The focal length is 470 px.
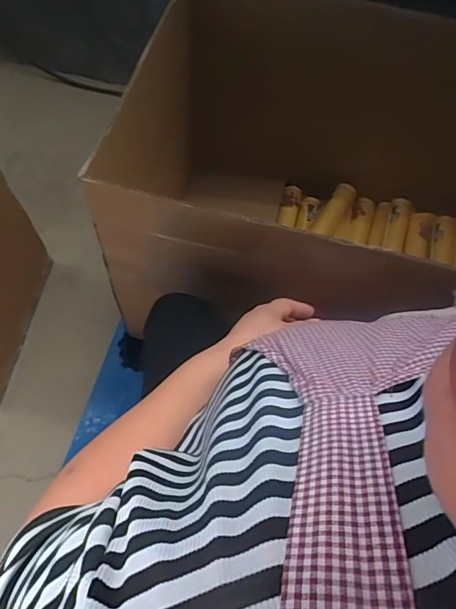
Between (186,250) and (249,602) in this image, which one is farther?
(186,250)

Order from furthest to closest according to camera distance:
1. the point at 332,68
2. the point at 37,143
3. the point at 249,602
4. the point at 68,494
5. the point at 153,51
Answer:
1. the point at 37,143
2. the point at 332,68
3. the point at 153,51
4. the point at 68,494
5. the point at 249,602

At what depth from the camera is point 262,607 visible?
0.137 m

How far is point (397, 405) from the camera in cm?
23.4

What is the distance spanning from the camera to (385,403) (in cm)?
23.8

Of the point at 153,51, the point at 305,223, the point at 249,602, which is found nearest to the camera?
the point at 249,602

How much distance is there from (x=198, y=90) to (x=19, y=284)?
762mm

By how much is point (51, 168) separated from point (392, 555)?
174.7cm

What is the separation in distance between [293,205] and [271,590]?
137.9 cm

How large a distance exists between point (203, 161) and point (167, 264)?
70.0 centimetres

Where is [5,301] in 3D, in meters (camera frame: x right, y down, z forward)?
(-0.639, -0.009, 1.347)

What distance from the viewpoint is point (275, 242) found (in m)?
0.809

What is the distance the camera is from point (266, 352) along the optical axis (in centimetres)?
32.1

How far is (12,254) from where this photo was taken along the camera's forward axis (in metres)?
1.338

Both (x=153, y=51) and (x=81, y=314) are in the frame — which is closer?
(x=153, y=51)

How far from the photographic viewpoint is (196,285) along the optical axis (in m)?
0.932

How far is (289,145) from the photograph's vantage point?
1427 millimetres

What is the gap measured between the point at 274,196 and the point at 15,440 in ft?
3.653

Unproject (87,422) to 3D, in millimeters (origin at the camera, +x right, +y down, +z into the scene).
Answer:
(-351, 294, 1172)

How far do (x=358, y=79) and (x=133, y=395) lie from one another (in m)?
1.006

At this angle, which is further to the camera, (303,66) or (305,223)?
(305,223)

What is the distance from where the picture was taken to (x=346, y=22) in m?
1.026

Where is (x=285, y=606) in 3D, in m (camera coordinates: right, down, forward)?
(0.016, 0.087, 0.134)
